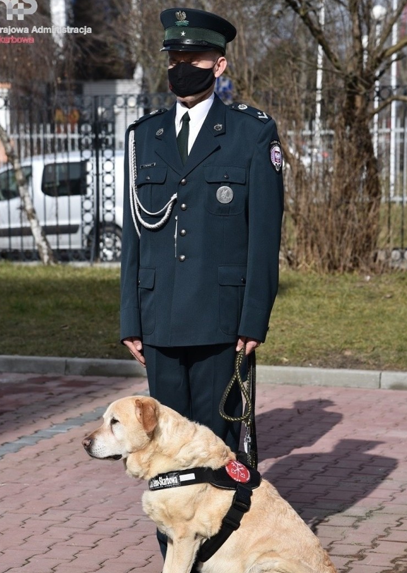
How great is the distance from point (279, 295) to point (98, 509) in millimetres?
7235

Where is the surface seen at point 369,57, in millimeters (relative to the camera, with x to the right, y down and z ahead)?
(2444, -3358, 14504)

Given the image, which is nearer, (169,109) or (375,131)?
(169,109)

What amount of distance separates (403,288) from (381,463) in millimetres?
6902

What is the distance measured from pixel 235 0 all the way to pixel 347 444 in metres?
9.90

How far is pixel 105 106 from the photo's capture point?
1683cm

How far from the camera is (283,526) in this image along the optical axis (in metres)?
4.10

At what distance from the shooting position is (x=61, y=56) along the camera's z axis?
1822 cm

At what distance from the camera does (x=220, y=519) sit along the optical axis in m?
4.08

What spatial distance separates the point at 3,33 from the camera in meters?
17.1

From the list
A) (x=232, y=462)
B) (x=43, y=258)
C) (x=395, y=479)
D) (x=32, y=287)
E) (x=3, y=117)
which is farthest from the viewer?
(x=3, y=117)

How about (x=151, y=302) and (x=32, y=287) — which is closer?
(x=151, y=302)

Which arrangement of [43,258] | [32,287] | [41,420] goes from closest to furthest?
[41,420], [32,287], [43,258]

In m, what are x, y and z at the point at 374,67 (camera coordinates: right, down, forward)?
(2.52, -3.22, 14.57)

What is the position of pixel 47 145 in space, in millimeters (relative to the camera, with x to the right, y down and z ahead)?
(-2726, -2453, 17211)

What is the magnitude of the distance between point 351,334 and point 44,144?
842cm

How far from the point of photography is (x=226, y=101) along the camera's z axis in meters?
16.9

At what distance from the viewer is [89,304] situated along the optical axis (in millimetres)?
12601

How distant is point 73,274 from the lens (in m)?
15.2

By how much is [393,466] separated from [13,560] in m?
2.89

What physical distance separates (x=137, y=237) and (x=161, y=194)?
254 mm

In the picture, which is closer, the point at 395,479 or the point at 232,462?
the point at 232,462

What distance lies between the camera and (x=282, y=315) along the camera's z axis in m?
11.6
